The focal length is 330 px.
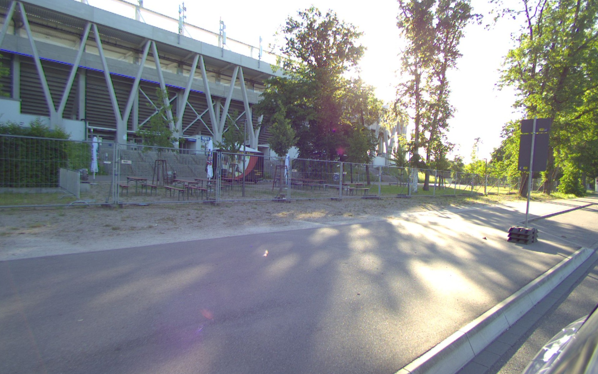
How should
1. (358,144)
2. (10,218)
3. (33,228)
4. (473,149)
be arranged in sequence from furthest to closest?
1. (473,149)
2. (358,144)
3. (10,218)
4. (33,228)

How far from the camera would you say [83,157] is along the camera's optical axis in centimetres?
3720

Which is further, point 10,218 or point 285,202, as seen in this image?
point 285,202

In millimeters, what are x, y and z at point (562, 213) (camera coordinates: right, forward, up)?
(13270, 16754, -1274)

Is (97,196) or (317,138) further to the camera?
(317,138)

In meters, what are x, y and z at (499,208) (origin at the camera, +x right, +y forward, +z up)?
(10.17, 16.75, -1.05)

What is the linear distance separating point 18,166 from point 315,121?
27.5 meters

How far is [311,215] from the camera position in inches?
416

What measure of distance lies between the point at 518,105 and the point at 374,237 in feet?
106

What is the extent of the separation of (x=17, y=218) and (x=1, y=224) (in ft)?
3.23

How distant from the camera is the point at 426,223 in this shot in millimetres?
10294

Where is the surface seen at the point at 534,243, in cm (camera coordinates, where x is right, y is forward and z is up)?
(546, 771, -126)

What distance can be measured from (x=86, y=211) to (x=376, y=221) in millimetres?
8447

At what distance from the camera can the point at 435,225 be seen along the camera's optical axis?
389 inches

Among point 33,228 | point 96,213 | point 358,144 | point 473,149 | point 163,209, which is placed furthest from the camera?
point 473,149

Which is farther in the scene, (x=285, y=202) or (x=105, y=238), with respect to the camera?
(x=285, y=202)

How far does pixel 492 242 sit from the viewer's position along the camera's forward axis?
7572 millimetres

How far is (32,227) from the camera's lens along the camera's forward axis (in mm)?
6570

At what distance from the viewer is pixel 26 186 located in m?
12.9

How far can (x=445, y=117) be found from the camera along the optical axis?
33179 millimetres

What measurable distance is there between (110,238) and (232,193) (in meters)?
12.2

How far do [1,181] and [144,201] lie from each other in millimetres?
6111

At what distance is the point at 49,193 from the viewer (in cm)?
1278
